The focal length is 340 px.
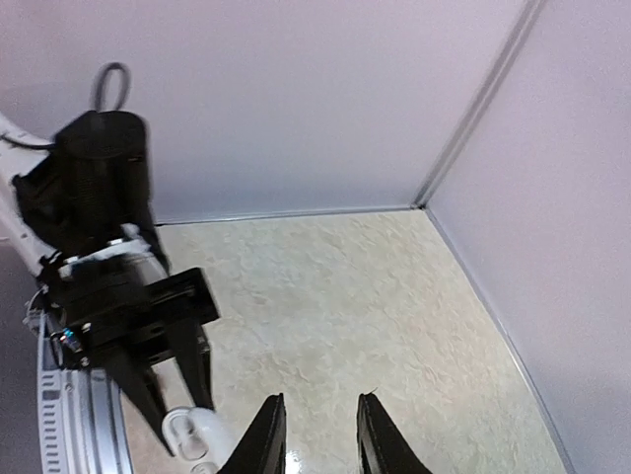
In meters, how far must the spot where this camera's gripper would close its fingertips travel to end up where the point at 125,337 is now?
0.142

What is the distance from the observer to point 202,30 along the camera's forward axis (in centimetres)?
38.9

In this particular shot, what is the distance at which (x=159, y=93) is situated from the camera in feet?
1.435

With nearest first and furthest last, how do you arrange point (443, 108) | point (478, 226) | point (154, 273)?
1. point (154, 273)
2. point (443, 108)
3. point (478, 226)

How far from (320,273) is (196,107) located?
0.356 meters

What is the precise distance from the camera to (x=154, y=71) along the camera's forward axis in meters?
0.408

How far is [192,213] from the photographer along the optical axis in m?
0.641

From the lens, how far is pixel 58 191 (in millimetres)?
219

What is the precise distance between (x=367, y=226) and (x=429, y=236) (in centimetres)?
16.3

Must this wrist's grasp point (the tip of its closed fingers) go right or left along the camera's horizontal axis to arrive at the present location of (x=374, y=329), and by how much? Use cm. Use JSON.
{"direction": "right", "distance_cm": 9.7}

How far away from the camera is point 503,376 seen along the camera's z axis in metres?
0.553

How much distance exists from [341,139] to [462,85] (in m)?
0.290

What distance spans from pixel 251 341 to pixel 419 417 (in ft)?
0.957

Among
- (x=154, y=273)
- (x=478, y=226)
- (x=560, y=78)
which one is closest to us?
(x=154, y=273)

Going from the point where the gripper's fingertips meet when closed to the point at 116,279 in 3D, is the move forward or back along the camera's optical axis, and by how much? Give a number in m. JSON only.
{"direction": "forward", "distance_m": 0.025}

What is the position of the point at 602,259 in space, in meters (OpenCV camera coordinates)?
(0.505, 0.042, 0.444)

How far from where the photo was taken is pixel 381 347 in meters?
0.537

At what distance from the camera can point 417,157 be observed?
2.447ft

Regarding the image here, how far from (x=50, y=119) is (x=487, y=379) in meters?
0.876

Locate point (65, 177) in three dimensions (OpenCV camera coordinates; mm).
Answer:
(-187, -43, 199)

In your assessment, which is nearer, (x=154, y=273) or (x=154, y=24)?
(x=154, y=273)

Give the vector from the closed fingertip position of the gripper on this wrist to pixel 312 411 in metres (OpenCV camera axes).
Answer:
(-0.008, 0.197, 0.342)

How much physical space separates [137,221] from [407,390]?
0.467m

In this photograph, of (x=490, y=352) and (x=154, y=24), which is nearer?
(x=154, y=24)

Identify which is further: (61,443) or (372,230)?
(372,230)

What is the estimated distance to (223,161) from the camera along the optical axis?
581 mm

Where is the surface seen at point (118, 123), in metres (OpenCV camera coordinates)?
(-0.133, -0.075, 0.191)
